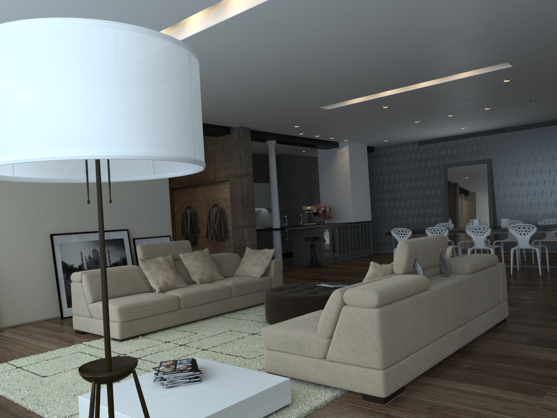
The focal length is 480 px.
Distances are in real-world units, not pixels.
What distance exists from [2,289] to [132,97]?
5.82 m

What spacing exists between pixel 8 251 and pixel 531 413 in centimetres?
598

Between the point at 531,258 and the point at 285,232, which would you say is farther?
the point at 285,232

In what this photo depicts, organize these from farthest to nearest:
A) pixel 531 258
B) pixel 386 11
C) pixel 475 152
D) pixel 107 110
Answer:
pixel 475 152 > pixel 531 258 > pixel 386 11 > pixel 107 110

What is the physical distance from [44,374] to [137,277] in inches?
73.1

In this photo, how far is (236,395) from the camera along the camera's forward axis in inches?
107

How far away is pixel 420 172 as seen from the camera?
13.0 m

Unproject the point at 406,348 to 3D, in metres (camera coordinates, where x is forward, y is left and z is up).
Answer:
(3.14, -0.83, -0.91)

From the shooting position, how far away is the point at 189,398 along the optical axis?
8.95ft

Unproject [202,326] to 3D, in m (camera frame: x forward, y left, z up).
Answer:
(5.37, 0.85, -1.31)

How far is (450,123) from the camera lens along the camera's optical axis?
10590 mm

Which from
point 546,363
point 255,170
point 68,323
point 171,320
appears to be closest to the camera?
point 546,363

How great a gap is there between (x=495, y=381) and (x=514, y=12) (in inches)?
135

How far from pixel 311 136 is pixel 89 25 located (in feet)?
32.9

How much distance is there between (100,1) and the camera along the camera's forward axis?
3889 mm

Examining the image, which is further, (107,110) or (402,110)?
(402,110)

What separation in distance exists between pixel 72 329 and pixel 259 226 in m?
8.67

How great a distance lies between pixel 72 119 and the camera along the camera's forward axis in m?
1.24

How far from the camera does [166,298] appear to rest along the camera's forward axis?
5291 mm

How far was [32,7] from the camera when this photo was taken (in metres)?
3.92

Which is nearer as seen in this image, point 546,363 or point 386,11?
point 546,363

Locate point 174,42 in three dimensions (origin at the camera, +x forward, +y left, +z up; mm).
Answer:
(1424, 306, 492)

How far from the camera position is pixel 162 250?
20.1 ft
